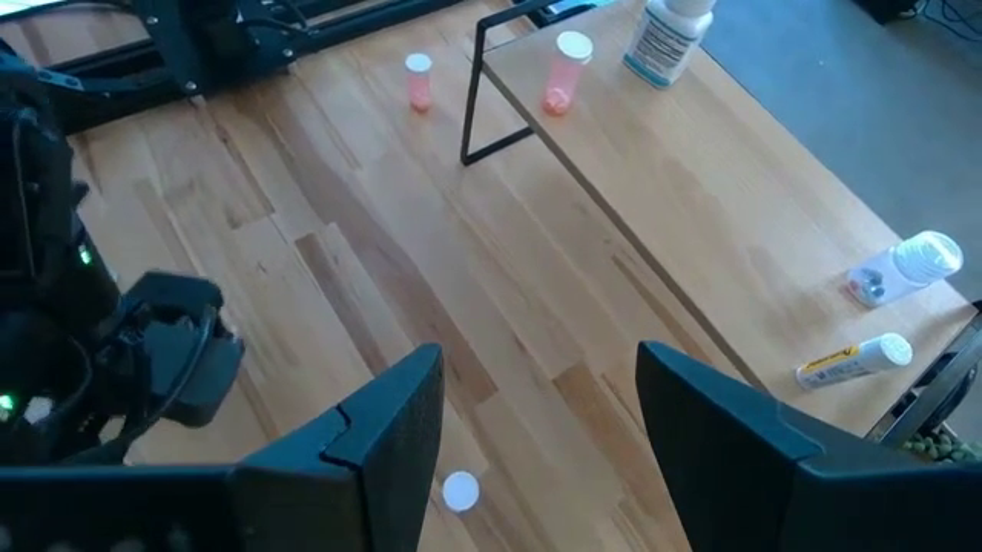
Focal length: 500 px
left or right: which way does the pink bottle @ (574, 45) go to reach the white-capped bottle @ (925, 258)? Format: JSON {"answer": "right"}
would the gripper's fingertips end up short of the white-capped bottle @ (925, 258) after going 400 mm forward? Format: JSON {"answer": false}
